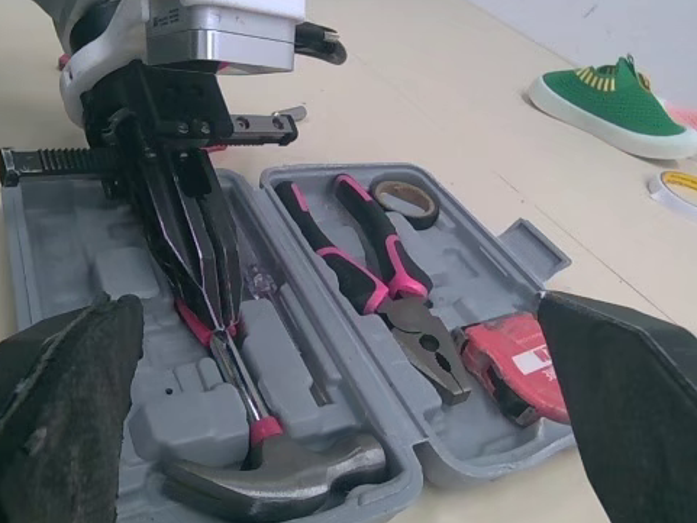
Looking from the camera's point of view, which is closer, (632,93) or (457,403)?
(457,403)

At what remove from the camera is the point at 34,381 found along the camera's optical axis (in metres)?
0.061

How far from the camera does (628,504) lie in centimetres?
7.7

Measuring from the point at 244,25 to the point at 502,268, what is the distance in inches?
7.95

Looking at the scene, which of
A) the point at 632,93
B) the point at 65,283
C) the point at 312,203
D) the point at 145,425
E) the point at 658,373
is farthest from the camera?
the point at 632,93

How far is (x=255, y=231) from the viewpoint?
270 millimetres

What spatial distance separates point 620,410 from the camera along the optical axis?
0.078m

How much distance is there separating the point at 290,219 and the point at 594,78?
0.488m

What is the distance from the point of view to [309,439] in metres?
0.200

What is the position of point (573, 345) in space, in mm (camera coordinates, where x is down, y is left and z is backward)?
(13, -35, -92)

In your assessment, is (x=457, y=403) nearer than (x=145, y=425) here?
No

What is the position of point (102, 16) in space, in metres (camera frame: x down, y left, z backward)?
(-0.106, 0.106, -0.236)

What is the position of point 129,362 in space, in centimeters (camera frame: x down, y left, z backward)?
(1.7, 3.6, -9.3)

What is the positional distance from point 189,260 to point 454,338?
0.122m

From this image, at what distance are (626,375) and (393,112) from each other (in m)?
0.437

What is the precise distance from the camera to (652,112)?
0.604 metres

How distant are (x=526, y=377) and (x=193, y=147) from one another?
16.7 cm

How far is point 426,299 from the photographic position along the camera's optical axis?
26.9cm

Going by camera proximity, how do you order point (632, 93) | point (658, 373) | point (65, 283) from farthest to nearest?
1. point (632, 93)
2. point (65, 283)
3. point (658, 373)

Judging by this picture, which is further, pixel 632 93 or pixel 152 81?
pixel 632 93

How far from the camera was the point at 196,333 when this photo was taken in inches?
8.57

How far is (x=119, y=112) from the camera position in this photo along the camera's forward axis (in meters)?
0.219

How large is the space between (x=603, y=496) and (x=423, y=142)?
397mm
